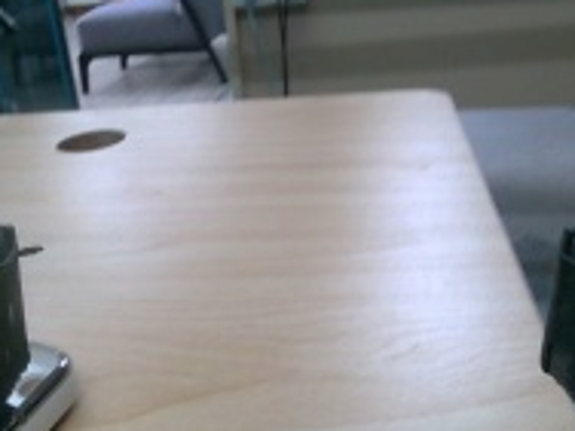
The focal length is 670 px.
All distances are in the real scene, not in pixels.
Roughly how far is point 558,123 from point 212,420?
2407mm

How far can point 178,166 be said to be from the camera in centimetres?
40.2

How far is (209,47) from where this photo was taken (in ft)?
10.804

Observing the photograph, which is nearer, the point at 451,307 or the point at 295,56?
the point at 451,307

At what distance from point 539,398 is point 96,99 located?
11.100 feet

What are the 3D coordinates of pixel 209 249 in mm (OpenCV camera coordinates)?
(-36, 15, 298)

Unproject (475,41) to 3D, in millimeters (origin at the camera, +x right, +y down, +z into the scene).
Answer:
(401, -375, 1473)

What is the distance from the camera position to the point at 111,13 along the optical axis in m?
3.306

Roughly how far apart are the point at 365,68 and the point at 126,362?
1.377 metres

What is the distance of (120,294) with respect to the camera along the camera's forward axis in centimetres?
26.7

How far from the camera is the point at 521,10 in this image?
143.5 centimetres

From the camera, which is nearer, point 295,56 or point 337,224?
point 337,224

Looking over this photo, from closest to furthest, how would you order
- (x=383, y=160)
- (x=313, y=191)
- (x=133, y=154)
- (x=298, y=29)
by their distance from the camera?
(x=313, y=191)
(x=383, y=160)
(x=133, y=154)
(x=298, y=29)

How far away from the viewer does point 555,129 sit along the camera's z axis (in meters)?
2.337

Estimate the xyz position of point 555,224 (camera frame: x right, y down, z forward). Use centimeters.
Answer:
(65.6, 2.3, 170.0)

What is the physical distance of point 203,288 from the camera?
0.873 ft

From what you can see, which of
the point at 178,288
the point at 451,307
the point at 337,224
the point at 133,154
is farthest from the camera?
the point at 133,154

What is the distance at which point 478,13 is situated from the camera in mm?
1449

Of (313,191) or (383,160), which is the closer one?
(313,191)

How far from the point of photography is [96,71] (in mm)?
3945

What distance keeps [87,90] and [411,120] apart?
3.331 meters

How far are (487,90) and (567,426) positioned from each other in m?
1.415

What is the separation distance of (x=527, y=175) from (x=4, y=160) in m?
1.789
